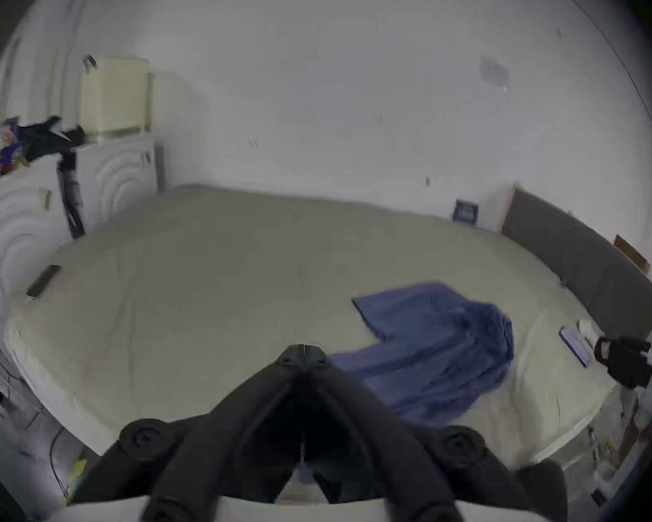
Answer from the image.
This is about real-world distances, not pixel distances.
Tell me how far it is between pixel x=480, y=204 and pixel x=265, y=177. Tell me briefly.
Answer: About 1274 mm.
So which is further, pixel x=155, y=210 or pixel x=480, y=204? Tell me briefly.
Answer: Probably pixel x=480, y=204.
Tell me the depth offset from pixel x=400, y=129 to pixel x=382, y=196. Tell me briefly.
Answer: 184 mm behind.
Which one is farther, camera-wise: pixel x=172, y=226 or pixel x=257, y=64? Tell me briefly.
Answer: Pixel x=257, y=64 is further.
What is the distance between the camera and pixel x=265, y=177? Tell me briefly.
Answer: Looks like 1151 mm.
